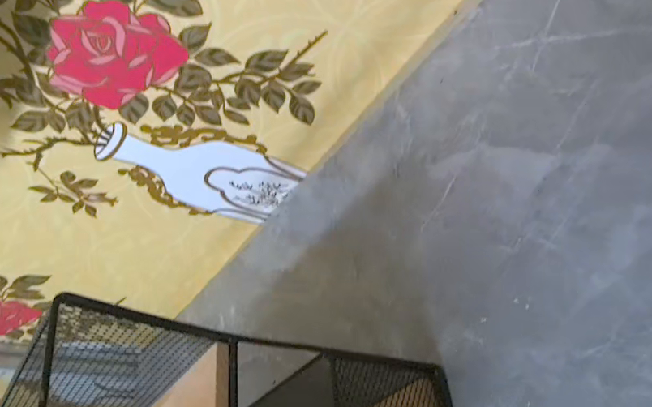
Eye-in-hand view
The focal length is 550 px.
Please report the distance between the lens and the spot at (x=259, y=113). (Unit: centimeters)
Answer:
57.3
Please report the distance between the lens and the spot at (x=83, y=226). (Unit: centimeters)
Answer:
70.3
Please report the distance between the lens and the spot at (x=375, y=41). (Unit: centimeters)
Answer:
51.3
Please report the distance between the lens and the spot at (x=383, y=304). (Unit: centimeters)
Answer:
45.4
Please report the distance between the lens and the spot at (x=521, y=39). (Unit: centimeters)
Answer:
38.7
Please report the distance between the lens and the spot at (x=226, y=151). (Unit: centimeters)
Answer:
61.8
